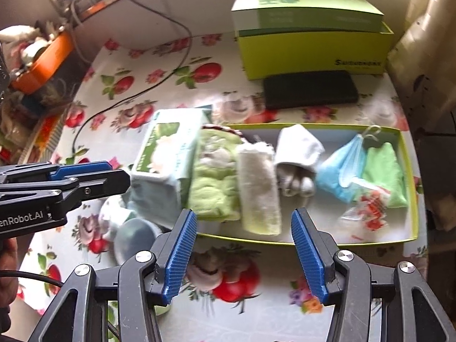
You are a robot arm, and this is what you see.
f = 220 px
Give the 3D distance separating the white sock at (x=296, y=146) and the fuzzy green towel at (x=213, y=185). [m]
Roughly 0.105 m in a straight line.
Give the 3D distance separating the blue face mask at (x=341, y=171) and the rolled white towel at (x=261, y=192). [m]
Roughly 0.100 m in a straight line.
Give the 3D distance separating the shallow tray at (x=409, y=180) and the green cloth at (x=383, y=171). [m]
Roughly 0.039 m in a straight line.
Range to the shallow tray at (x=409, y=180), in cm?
Close to 21.8 cm.
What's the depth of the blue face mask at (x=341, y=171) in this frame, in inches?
Approximately 9.5 in.
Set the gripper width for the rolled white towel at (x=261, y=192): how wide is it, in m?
Something like 0.044 m.
